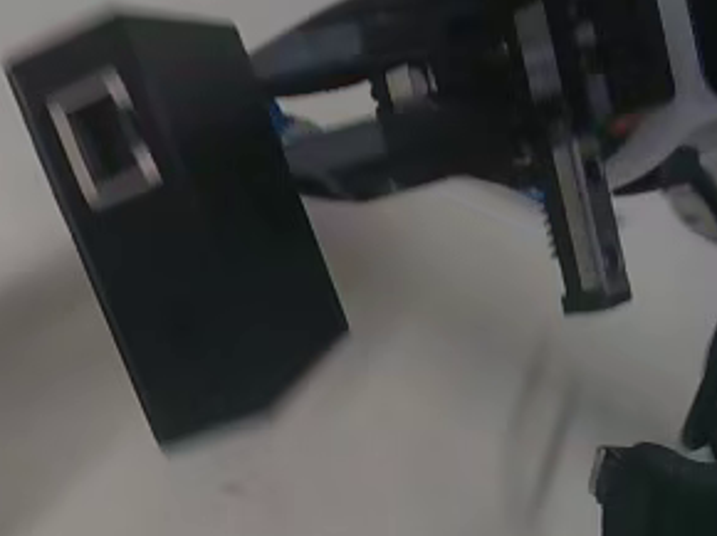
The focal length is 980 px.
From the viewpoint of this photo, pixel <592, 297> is 0.205 m away.
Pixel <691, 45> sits 0.197 m from the camera.
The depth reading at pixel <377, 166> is 0.197 m.
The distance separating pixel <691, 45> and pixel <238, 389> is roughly 0.108 m.
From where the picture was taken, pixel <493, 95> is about 0.204 m away.
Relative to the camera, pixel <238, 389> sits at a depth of 0.150 m.
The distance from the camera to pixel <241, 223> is 0.157 m.
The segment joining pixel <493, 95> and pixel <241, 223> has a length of 0.070 m.
